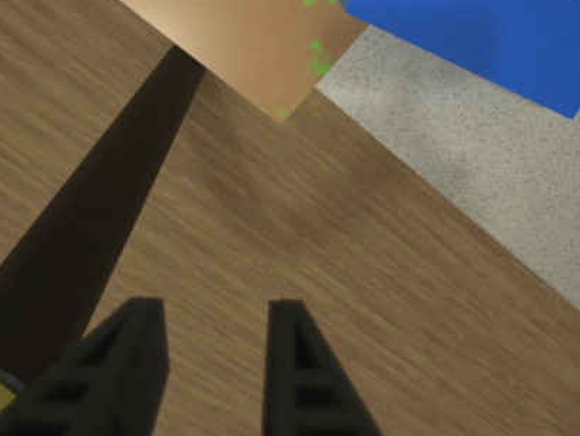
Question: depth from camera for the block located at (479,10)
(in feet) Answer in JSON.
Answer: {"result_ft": 0.7}

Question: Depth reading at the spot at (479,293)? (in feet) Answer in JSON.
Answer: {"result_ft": 4.9}

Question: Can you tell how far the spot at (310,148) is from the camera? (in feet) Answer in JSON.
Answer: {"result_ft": 4.2}

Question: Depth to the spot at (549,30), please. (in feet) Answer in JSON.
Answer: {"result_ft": 0.7}

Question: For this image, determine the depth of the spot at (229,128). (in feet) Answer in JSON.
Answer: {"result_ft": 4.1}

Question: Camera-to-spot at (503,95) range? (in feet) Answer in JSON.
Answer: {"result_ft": 1.0}

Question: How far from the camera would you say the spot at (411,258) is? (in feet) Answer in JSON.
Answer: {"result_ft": 4.7}

